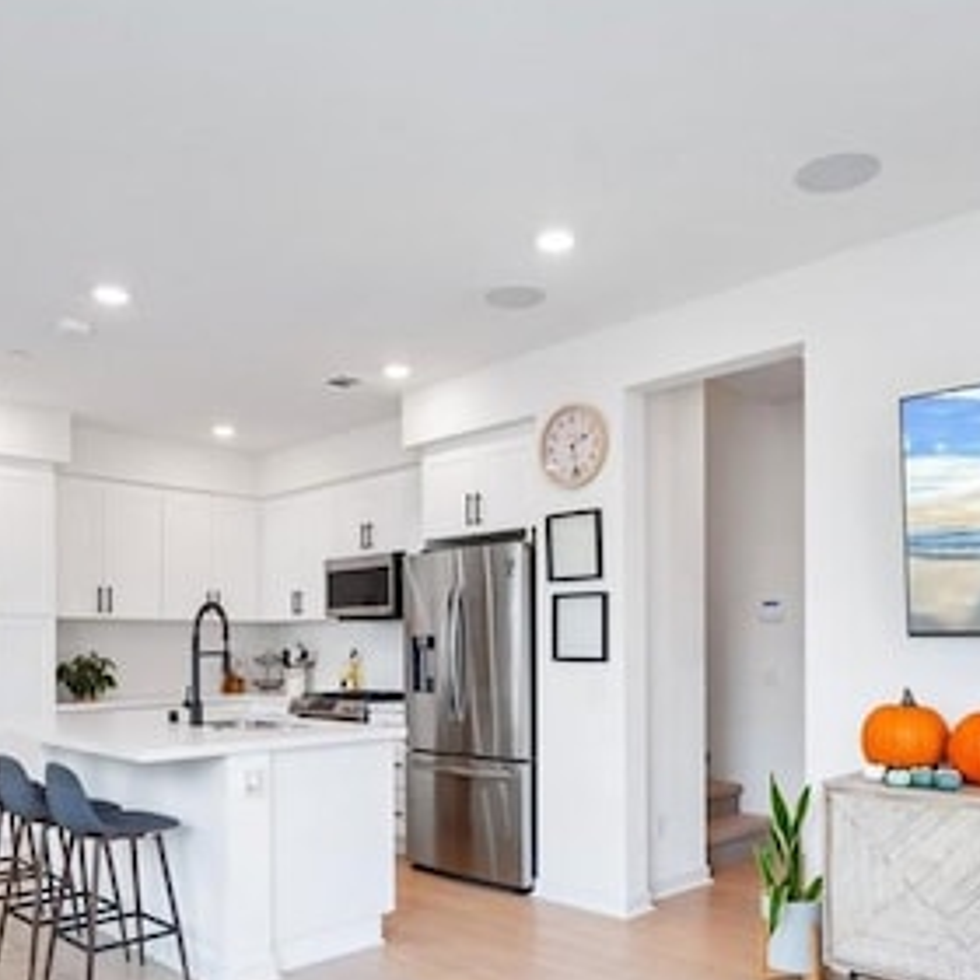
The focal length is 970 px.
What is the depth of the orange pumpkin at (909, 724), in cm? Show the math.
Opposite edges: (859, 729), (948, 729)
Actual size ≈ 31.1 cm
Size in the image = 948 - 859 = 89 px
Distance = focal length * actual size / size in the image = 970 * 31.1 / 89 = 339.0 cm
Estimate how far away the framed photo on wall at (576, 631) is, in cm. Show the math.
Opposite edges: (579, 590), (579, 663)
Actual size ≈ 37.4 cm
Size in the image = 663 - 590 = 73 px
Distance = focal length * actual size / size in the image = 970 * 37.4 / 73 = 497.0 cm
